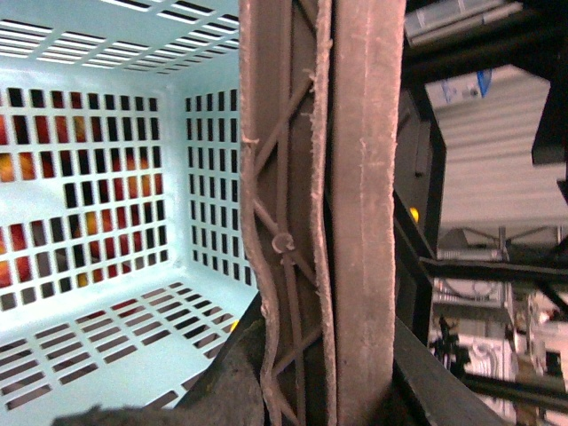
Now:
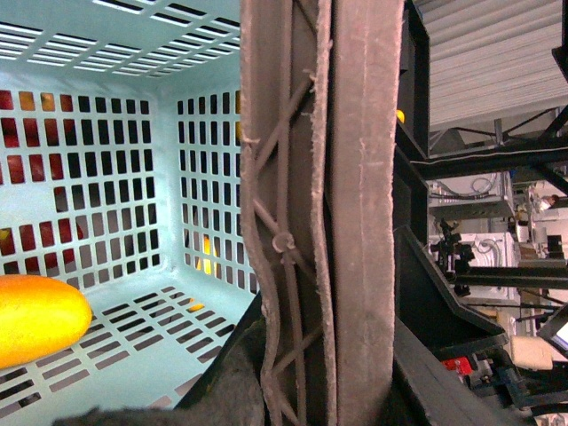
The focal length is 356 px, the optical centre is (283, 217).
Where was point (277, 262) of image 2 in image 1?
moved
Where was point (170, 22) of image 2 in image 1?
moved
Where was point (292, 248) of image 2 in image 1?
moved
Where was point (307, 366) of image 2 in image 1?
on the gripper
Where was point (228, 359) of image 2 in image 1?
on the gripper
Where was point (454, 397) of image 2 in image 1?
on the gripper
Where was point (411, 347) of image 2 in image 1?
on the gripper
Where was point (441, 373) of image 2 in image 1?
on the gripper
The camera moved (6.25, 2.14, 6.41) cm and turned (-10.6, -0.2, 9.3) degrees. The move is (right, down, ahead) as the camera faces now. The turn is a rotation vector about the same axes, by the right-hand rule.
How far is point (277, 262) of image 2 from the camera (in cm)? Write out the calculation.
In image 1: it moved, so can't triangulate
Depth by eye ≈ 7.6 cm
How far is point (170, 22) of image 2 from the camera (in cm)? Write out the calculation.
In image 1: it moved, so can't triangulate
Depth by eye ≈ 20.3 cm
